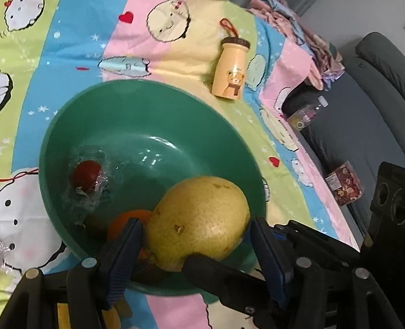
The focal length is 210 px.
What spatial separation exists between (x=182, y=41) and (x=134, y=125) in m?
0.24

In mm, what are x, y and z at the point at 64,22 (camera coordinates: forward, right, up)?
(234, -231, 242)

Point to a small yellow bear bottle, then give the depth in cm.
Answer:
(230, 74), 41.0 cm

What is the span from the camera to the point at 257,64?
532 mm

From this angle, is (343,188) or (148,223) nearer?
(148,223)

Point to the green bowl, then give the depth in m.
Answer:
(138, 88), 0.210 m

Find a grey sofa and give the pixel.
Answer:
[398, 88]

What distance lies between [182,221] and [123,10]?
368mm

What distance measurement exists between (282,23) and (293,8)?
729mm

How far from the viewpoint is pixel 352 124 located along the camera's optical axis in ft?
2.05

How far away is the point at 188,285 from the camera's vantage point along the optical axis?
0.13 metres

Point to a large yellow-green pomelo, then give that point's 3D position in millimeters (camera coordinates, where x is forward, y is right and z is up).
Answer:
[200, 214], at (103, -1, -25)

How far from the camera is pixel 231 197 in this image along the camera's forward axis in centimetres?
11.3

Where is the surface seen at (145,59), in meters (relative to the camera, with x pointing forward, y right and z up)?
(0.371, -0.112, 0.211)

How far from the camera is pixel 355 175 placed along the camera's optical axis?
1.818 ft

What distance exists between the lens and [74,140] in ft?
0.56

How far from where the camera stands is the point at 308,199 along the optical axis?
1.399ft

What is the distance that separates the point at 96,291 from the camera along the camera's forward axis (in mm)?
61

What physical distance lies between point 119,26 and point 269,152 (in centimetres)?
38.5

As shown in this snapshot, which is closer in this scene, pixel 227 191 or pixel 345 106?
pixel 227 191

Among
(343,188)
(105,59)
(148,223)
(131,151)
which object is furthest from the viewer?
(343,188)
